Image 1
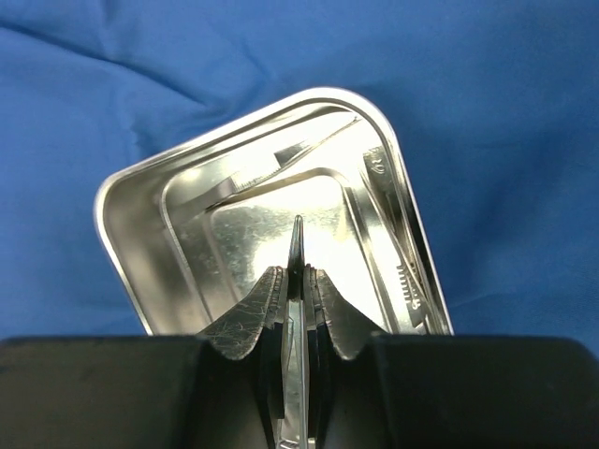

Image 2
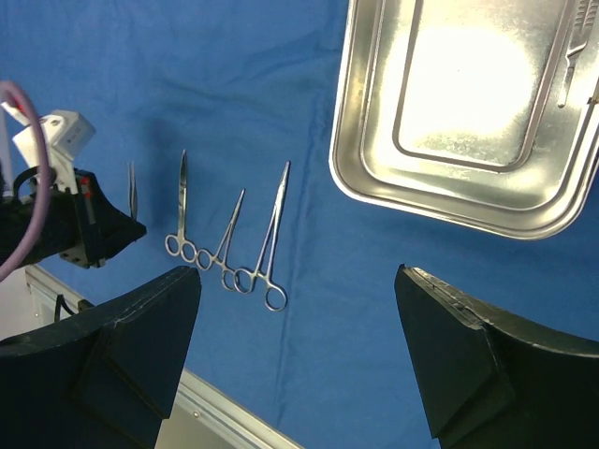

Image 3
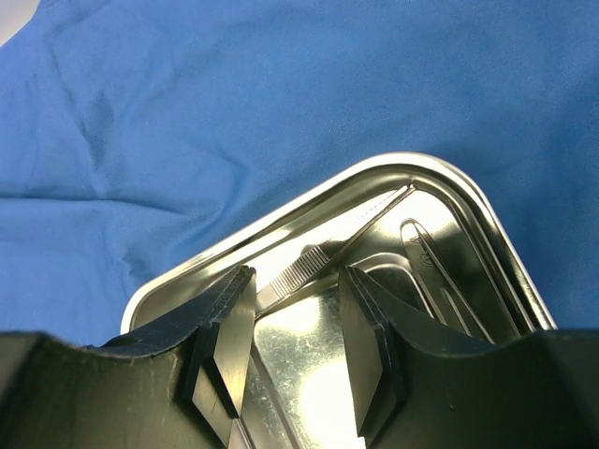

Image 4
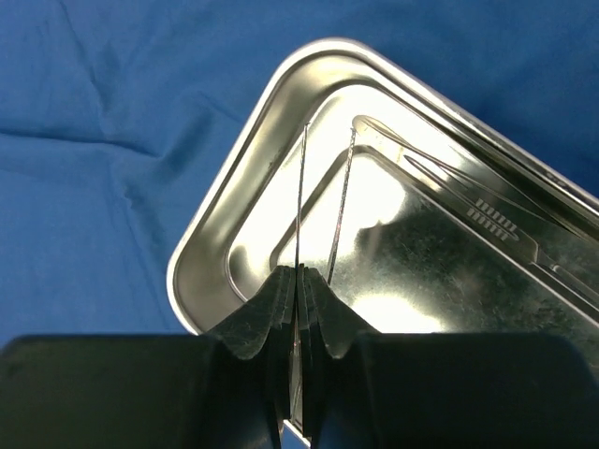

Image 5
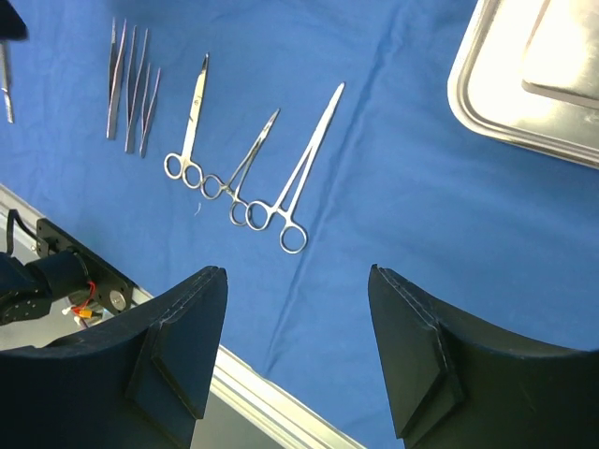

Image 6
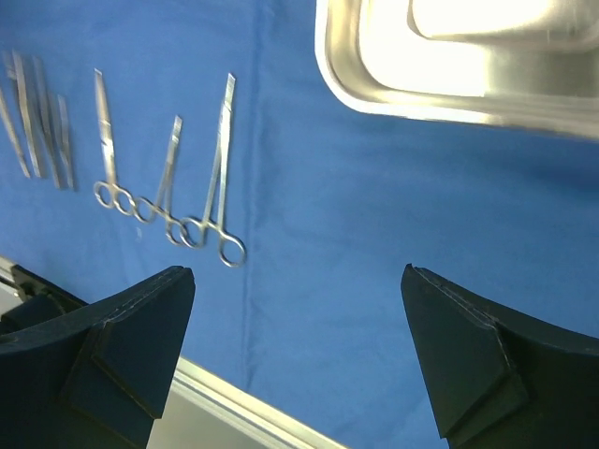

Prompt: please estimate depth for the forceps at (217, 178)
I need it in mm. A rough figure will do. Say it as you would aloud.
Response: three hundred millimetres

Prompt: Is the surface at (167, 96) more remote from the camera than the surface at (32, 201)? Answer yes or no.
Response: no

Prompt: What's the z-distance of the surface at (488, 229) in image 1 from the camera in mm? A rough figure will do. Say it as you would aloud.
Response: one hundred seventy-one millimetres

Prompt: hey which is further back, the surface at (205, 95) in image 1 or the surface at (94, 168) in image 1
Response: the surface at (94, 168) in image 1

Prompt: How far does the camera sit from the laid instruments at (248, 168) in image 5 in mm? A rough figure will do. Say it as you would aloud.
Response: three hundred fifty-seven millimetres

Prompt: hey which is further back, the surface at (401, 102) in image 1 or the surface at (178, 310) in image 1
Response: the surface at (178, 310) in image 1

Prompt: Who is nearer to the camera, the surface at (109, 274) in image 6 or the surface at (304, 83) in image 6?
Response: the surface at (304, 83) in image 6

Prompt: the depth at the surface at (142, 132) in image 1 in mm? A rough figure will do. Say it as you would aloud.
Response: two hundred fifteen millimetres

